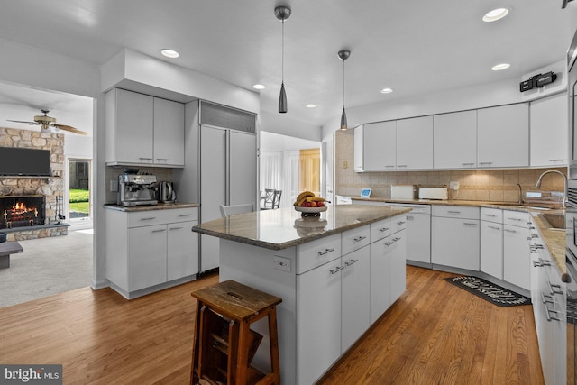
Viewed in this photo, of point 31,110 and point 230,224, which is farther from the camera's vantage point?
point 31,110

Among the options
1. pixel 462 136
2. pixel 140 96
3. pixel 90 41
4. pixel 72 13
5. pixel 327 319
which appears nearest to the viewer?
pixel 327 319

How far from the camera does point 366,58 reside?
9.72 ft

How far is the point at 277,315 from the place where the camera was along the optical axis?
157cm

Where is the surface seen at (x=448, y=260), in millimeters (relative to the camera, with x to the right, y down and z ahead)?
(2054, 868, 3750)

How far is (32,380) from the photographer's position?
179 centimetres

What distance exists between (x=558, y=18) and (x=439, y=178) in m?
2.43

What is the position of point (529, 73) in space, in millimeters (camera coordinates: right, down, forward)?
(2726, -1345, 3303)

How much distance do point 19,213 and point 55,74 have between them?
4.67 metres

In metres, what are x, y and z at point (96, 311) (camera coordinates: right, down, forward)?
(-1.74, 1.08, 2.64)

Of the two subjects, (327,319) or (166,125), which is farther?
(166,125)

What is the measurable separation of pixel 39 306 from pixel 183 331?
5.19 ft

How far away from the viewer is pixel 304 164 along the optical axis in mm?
9562

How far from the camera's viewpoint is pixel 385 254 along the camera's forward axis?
95.7 inches

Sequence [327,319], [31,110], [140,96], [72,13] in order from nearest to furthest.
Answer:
[327,319]
[72,13]
[140,96]
[31,110]

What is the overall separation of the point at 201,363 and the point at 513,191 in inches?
164

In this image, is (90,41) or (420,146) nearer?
(90,41)

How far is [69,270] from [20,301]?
3.62 feet

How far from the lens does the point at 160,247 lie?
3139 millimetres

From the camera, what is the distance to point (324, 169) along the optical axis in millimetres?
6375

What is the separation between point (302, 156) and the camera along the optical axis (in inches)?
378

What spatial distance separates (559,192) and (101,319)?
15.9ft

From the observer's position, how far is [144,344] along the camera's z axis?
2104 millimetres
